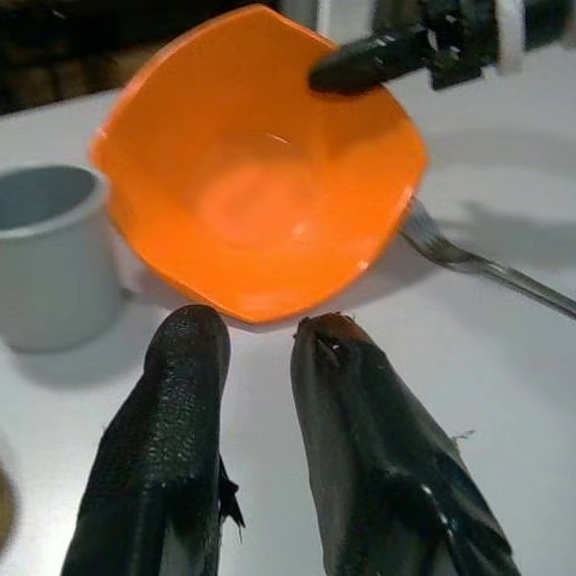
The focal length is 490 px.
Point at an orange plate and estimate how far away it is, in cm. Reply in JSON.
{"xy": [264, 189], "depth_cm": 35.2}
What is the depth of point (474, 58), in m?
0.271
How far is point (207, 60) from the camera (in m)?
0.323
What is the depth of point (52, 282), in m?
0.271
